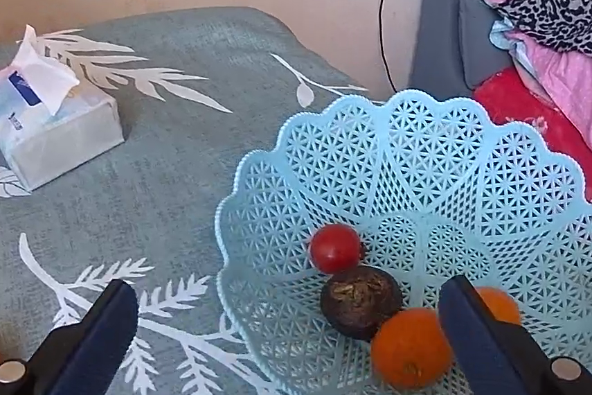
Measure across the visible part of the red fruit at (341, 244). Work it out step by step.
Actual size ≈ 3.0 cm
Opposite edges: (309, 259), (359, 237)
Size in pixels = sqrt((359 - 309)^2 + (259 - 237)^2) = 55 px
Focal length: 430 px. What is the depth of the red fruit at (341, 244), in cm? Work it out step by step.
Depth = focal length * actual size / size in pixels = 430 * 3.0 / 55 = 23.5 cm
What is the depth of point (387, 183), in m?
0.277
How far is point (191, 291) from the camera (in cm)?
22.7
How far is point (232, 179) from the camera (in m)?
0.298
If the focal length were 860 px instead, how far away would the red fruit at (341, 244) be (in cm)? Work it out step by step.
Depth = focal length * actual size / size in pixels = 860 * 3.0 / 55 = 46.9 cm
